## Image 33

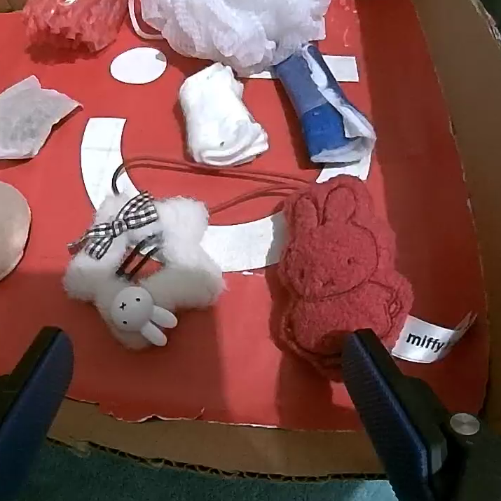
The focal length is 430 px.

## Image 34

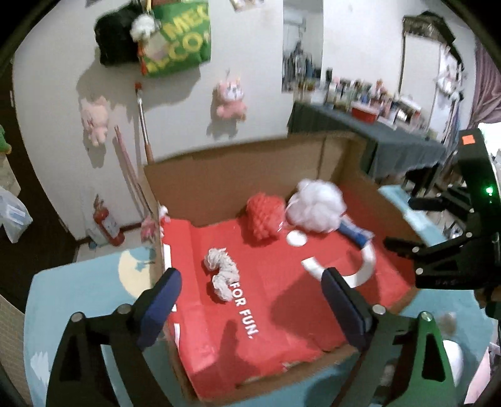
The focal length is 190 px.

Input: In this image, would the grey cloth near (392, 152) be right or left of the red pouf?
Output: Right
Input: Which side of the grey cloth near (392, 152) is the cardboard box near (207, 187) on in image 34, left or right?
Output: Left
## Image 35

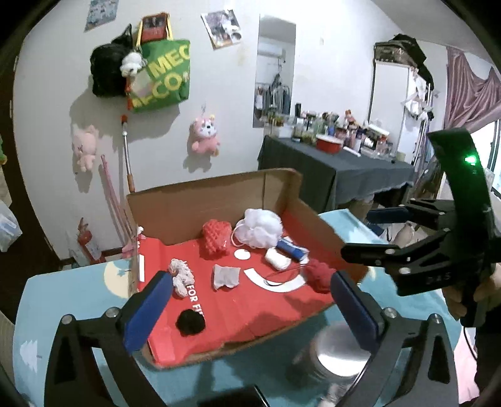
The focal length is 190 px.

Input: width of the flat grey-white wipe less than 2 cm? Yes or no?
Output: No
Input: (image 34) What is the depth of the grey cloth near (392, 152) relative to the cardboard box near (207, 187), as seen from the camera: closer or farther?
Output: Farther
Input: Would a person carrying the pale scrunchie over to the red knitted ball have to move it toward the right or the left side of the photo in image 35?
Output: Right
